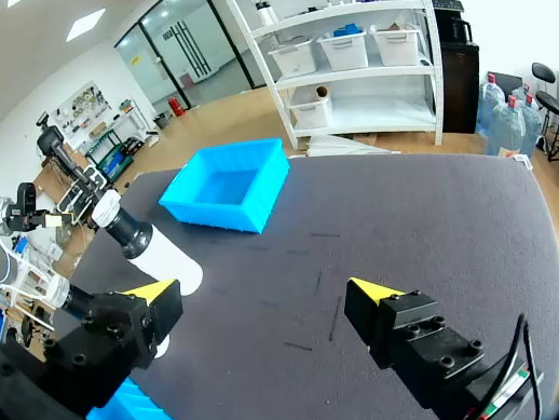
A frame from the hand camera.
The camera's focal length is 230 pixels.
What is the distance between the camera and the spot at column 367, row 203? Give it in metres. 0.3
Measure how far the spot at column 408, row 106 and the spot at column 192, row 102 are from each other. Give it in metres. 3.9
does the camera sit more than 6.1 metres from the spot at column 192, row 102 no
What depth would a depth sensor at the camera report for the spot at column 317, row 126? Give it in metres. 1.6
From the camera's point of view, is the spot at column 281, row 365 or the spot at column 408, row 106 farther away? spot at column 408, row 106
